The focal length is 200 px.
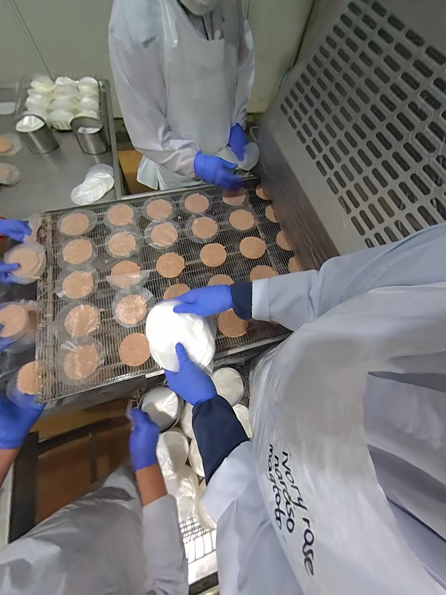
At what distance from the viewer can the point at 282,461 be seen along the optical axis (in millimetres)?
181

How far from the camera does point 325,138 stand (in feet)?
1.589

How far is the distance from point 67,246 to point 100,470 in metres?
1.289

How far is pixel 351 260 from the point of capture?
1.093 feet

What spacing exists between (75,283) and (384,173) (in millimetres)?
815

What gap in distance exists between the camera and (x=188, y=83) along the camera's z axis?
55.8 centimetres

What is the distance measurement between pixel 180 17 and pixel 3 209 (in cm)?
117.0

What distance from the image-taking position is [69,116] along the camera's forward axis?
44.77 inches

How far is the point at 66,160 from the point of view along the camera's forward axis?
115.1 centimetres

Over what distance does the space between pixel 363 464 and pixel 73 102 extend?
1.940 m

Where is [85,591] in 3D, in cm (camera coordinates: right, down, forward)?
(-23.7, 50.4, 34.9)

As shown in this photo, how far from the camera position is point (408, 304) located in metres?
0.174

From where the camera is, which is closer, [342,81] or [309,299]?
[309,299]

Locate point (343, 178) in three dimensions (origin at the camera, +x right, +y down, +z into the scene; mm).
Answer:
(272, -267, 456)

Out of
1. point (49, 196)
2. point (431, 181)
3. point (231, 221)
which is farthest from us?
point (49, 196)

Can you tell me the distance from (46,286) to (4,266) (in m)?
0.130

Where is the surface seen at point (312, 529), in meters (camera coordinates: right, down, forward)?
(0.071, 0.184, 0.161)

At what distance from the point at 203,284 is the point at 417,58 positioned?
2.078 ft

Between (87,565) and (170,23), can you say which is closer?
(87,565)

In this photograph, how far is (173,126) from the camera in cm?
64.8

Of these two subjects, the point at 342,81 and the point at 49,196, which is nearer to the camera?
the point at 342,81

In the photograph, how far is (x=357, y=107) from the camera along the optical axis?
1.449 ft

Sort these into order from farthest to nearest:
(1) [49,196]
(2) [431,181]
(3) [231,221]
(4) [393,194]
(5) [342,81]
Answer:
(1) [49,196]
(3) [231,221]
(5) [342,81]
(4) [393,194]
(2) [431,181]
